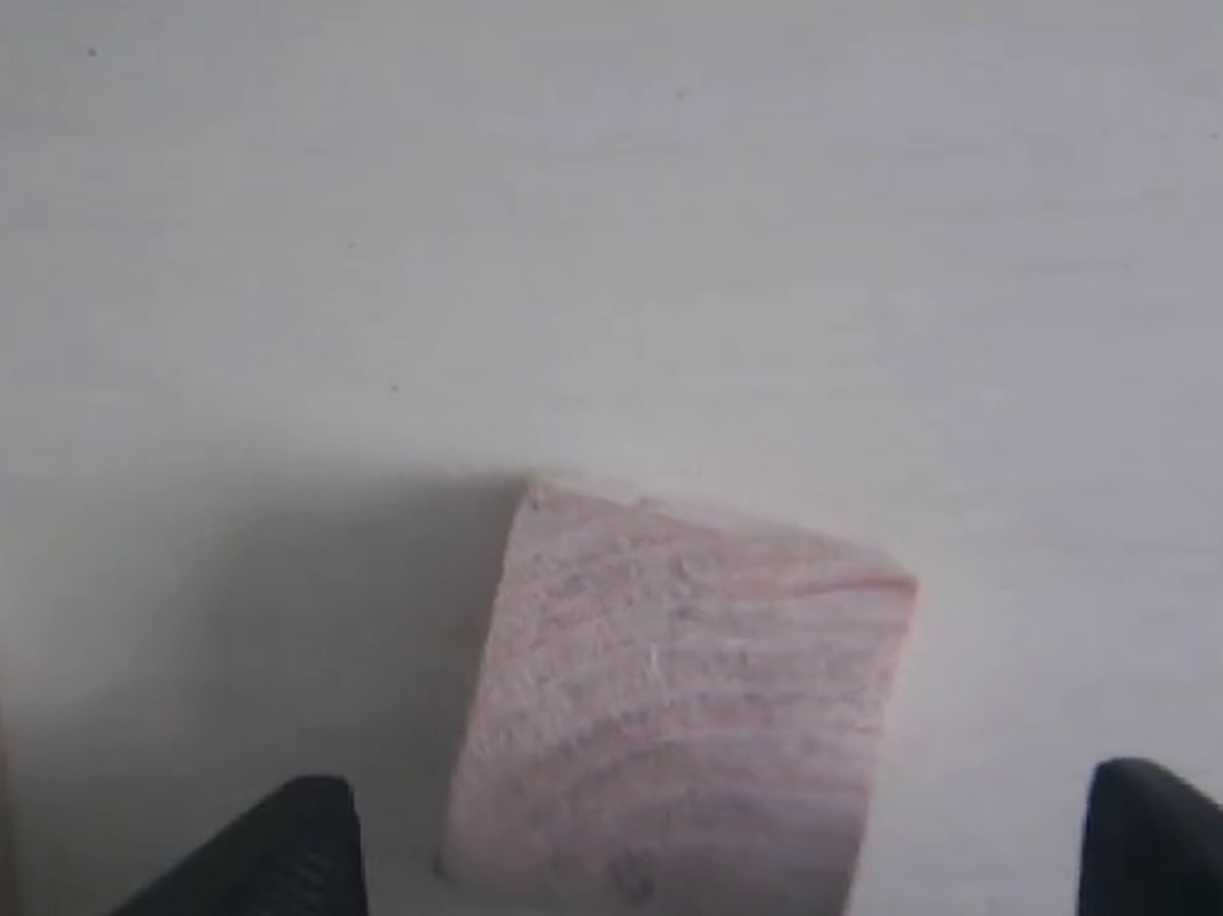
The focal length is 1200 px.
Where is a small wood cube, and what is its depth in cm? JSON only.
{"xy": [676, 753], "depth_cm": 11.5}
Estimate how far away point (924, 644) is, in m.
0.15
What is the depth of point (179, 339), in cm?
15.8
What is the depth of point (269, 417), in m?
0.16
